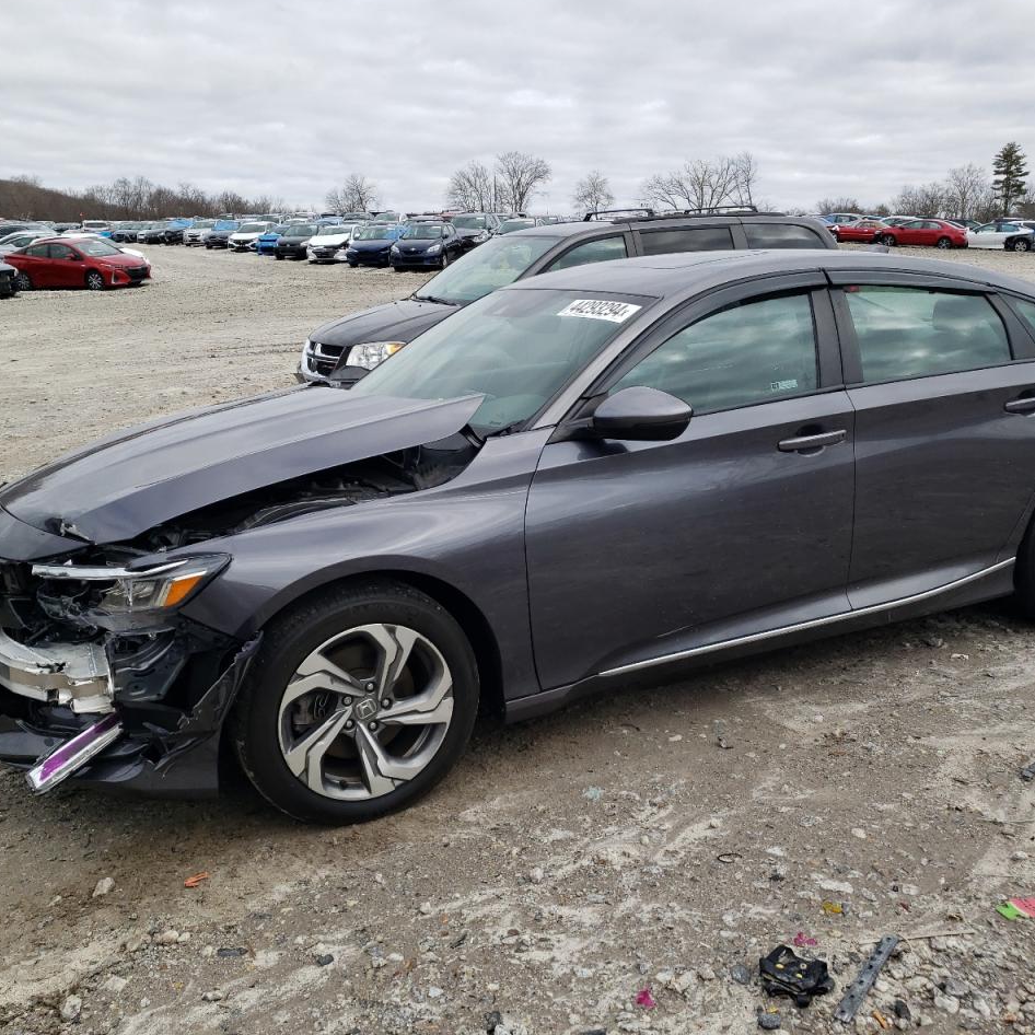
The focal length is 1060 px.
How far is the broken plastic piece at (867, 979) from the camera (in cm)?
258.6
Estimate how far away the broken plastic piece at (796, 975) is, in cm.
260.0
